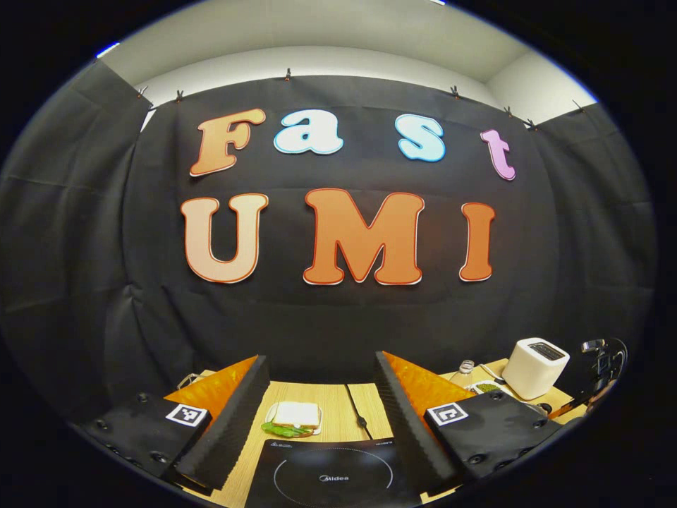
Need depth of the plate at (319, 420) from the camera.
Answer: Maybe 0.398m.
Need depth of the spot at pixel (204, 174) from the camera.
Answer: Maybe 0.621m.
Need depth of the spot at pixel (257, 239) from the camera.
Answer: Maybe 0.609m.
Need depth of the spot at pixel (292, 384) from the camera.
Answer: Maybe 0.572m.
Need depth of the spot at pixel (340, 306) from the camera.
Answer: Maybe 0.619m.
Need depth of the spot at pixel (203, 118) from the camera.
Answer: Maybe 0.660m.
